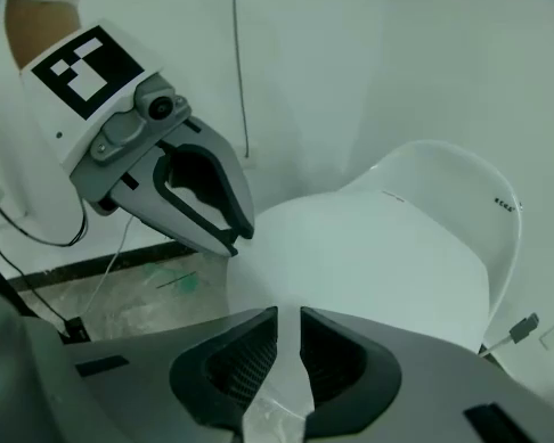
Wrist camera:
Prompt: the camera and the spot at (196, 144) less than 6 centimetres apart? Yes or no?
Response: No

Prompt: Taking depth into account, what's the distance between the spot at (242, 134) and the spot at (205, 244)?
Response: Roughly 53.3 centimetres

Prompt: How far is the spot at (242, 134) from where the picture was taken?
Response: Roughly 55.0 centimetres

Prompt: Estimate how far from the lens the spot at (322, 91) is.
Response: Roughly 57.4 centimetres

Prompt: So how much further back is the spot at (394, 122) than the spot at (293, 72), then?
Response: Roughly 12.5 centimetres

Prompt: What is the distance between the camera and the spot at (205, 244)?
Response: Roughly 12.1 centimetres

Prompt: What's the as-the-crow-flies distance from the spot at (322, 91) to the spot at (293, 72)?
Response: Roughly 14.8 centimetres

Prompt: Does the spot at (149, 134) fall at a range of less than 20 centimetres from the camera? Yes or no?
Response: Yes

